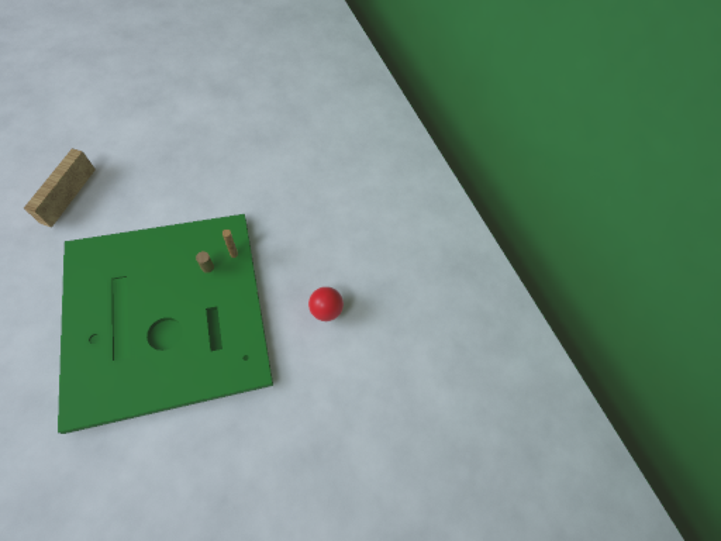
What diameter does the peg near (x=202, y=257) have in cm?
1.4
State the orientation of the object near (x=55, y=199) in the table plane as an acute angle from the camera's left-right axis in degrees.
73
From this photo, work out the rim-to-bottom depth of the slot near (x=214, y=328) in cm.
0.9
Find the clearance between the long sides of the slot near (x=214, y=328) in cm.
1.3
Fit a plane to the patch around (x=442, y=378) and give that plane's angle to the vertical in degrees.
90
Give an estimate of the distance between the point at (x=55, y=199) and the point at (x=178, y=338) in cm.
23.2
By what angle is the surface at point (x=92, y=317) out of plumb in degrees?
90
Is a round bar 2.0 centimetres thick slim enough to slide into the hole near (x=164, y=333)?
Yes.
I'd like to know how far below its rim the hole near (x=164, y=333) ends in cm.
0.8
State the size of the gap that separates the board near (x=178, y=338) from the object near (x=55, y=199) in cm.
3.6
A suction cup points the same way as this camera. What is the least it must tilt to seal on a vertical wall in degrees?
64
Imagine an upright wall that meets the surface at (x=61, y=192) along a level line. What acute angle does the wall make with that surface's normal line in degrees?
89
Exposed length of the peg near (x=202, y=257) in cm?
2.6
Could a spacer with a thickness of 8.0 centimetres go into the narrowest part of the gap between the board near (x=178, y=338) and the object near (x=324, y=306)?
No.
